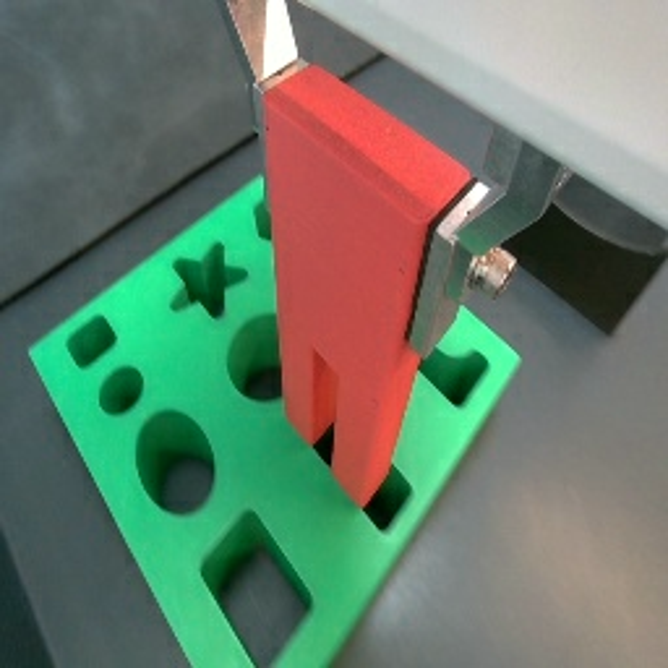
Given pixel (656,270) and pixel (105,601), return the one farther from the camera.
pixel (656,270)

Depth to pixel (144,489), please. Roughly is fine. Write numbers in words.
nine inches

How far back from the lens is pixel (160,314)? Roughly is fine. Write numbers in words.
eleven inches

